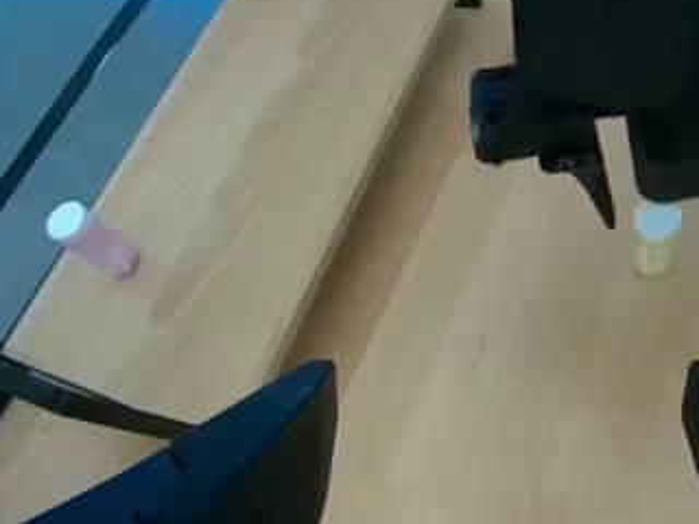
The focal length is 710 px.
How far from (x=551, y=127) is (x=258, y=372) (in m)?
0.238

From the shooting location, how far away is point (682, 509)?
0.369 meters

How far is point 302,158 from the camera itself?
0.515m

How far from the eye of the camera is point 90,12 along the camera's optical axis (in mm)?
2302

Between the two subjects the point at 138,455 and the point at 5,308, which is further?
the point at 5,308

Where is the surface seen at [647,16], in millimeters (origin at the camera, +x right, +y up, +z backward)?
(86, 71, -194)

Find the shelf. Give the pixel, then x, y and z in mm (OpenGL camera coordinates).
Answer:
(285, 121), at (-45, 104, -537)

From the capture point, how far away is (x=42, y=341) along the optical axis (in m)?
0.514

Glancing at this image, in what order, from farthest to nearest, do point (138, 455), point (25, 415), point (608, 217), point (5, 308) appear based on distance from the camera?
point (5, 308)
point (25, 415)
point (138, 455)
point (608, 217)

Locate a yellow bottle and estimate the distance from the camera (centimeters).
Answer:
[660, 239], 38.9 centimeters

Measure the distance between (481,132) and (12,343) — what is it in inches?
14.74

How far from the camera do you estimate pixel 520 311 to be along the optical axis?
45.5 centimetres

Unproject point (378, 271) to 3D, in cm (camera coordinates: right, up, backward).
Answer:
(2.3, -0.7, -50.5)

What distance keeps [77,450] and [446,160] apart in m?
0.335

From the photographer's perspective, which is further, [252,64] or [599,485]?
[252,64]

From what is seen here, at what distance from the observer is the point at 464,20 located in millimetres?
589

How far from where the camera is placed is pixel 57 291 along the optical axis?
1.742 ft

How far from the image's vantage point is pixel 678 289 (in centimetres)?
42.7
